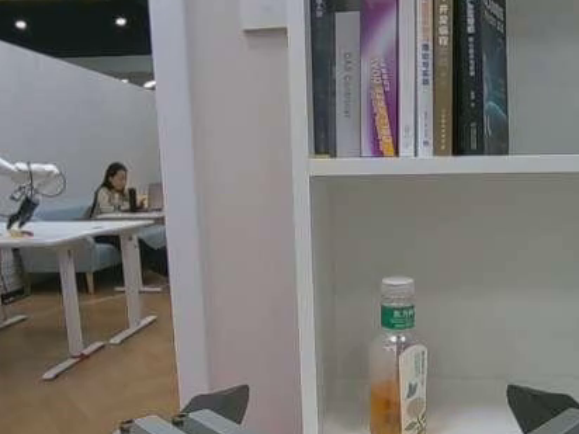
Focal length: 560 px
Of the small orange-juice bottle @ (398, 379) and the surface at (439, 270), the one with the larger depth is the surface at (439, 270).
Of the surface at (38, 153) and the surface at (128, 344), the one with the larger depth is the surface at (38, 153).
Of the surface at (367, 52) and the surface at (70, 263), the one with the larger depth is the surface at (70, 263).
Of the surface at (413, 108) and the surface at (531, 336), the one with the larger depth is the surface at (531, 336).
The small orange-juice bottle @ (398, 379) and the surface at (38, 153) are five hundred thirty centimetres apart.
